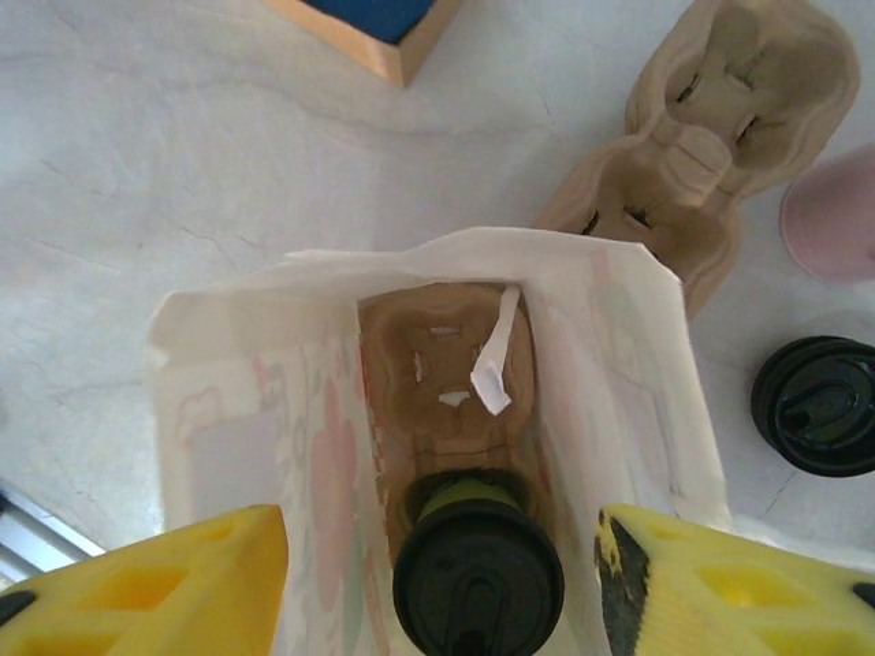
With view-space z negative in front of the camera, would the brown carrier at column 438, row 362 or the takeout coffee at column 479, row 585 have a z of smaller magnitude? Select the brown carrier at column 438, row 362 or the takeout coffee at column 479, row 585.
A. the brown carrier B. the takeout coffee
=> B
Assuming grippers parked at each side edge of the image and the closer one picks things up, will the right gripper pick up the paper bag at column 219, row 397?
A. no B. yes
=> A
